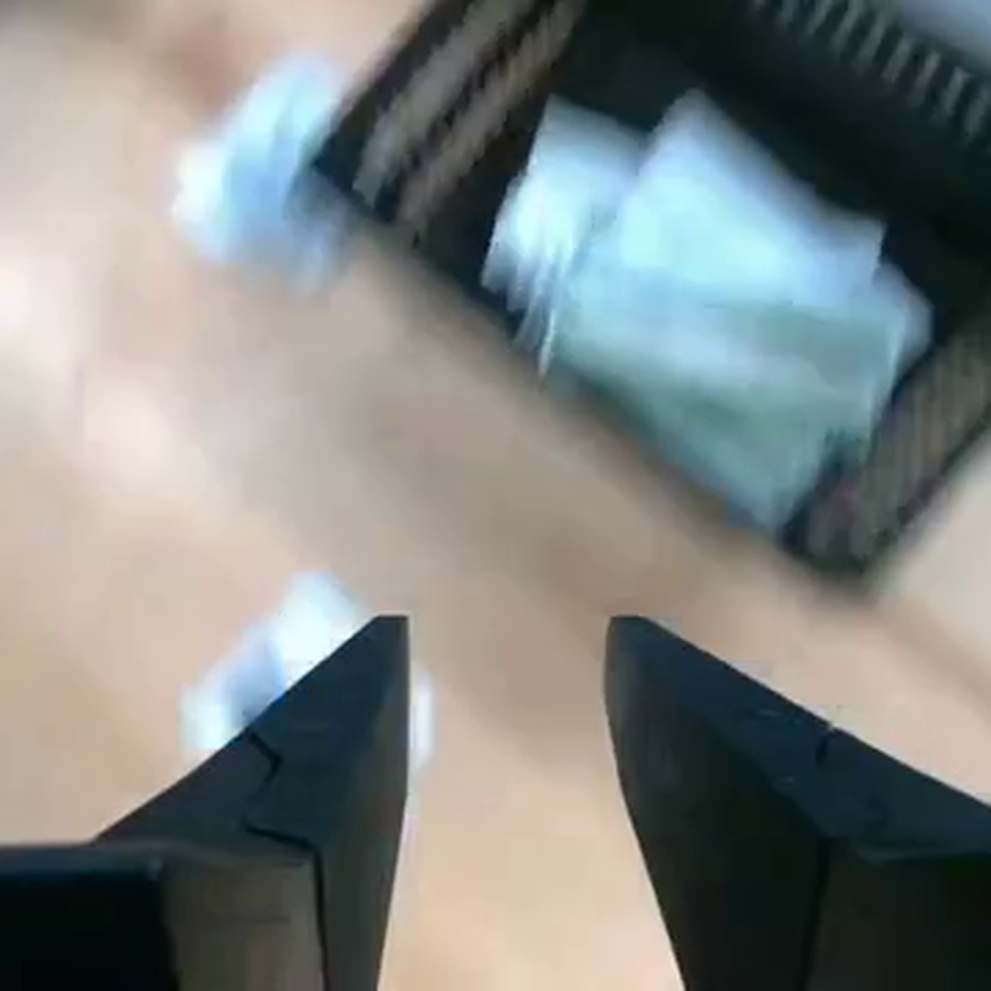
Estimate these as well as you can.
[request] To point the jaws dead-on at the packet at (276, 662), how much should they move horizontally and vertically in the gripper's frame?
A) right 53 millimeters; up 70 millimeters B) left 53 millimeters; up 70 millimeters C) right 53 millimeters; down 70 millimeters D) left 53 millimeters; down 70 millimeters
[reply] D
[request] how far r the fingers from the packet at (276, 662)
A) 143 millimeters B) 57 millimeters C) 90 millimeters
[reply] A
